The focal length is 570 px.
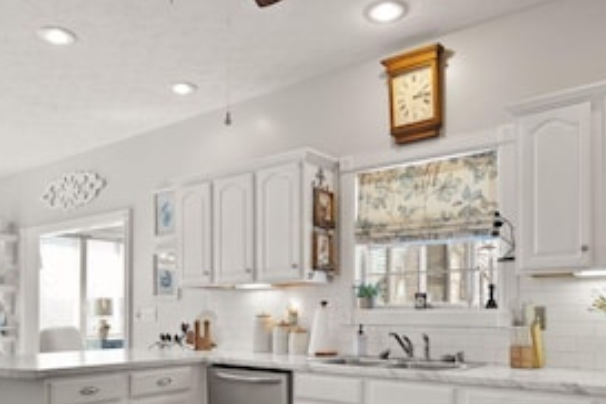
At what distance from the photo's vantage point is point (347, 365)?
281cm

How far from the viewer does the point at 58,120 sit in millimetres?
4659

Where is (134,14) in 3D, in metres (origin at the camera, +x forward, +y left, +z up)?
(3.15, 0.89, 0.93)

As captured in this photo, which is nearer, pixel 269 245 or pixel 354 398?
pixel 354 398

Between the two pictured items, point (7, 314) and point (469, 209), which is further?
point (7, 314)

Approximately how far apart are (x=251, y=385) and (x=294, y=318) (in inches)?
27.9

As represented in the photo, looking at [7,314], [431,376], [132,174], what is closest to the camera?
[431,376]

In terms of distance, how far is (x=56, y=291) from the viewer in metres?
6.05

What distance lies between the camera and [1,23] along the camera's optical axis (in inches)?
126

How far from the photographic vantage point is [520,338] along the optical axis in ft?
8.93

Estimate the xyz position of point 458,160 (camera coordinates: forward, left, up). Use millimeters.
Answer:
(3282, -844, 188)

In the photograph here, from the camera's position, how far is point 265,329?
359 cm

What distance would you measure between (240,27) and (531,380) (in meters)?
2.32

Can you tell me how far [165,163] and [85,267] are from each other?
89.0 inches

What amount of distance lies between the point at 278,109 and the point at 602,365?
2524 millimetres

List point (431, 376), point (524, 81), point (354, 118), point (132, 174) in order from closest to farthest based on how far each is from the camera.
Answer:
point (431, 376) → point (524, 81) → point (354, 118) → point (132, 174)

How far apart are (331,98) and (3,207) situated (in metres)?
4.34

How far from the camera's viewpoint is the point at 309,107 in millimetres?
3904

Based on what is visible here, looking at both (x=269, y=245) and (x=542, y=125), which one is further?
(x=269, y=245)

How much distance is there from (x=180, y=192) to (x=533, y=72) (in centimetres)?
229

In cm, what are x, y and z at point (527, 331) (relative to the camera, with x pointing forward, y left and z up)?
(273, -107, -65)

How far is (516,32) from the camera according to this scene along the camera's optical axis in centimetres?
320

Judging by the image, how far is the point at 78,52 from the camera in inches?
140
